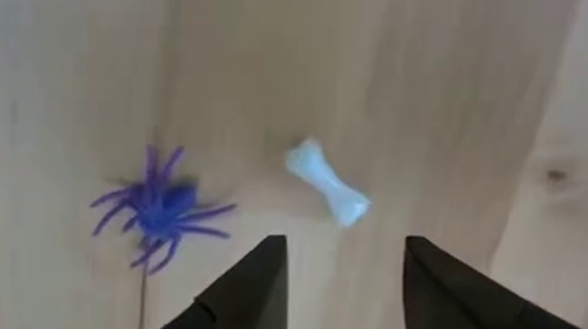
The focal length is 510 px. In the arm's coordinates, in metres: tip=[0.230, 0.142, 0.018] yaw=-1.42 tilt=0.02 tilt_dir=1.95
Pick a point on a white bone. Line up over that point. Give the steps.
White bone: pixel (328, 184)
Spot straight below the gripper: (349, 218)
Offset right in the image ≈ -0.006 m
Offset up in the image ≈ 0.010 m
Image right, in the arm's axes = (cos(yaw), sin(yaw)) = (cos(-1.42), sin(-1.42)) = (0.150, -0.989)
Image up, in the arm's axes = (-sin(yaw), cos(yaw)) = (0.989, 0.150)
Move = offset right × image right + offset up × image up = -0.006 × (0.150, -0.989) + 0.010 × (0.989, 0.150) = (0.009, 0.007) m
Target = tip + move = (0.230, 0.142) + (0.009, 0.007) = (0.239, 0.149) m
Distance to move = √(0.009² + 0.007²) = 0.011 m
Lined up already (within 0.02 m)? 0.011 < 0.02, so yes
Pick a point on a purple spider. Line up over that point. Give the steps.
Purple spider: pixel (157, 209)
Spot straight below the gripper: (349, 218)
Offset right in the image ≈ -0.048 m
Offset up in the image ≈ 0.003 m
Image right, in the arm's axes = (cos(yaw), sin(yaw)) = (cos(-1.42), sin(-1.42)) = (0.150, -0.989)
Image up, in the arm's axes = (-sin(yaw), cos(yaw)) = (0.989, 0.150)
Move = offset right × image right + offset up × image up = -0.048 × (0.150, -0.989) + 0.003 × (0.989, 0.150) = (-0.004, 0.048) m
Target = tip + move = (0.230, 0.142) + (-0.004, 0.048) = (0.226, 0.190) m
Distance to move = √((-0.004)² + 0.048²) = 0.048 m
Lined up already (within 0.02 m)? 0.048 ≥ 0.02, so no
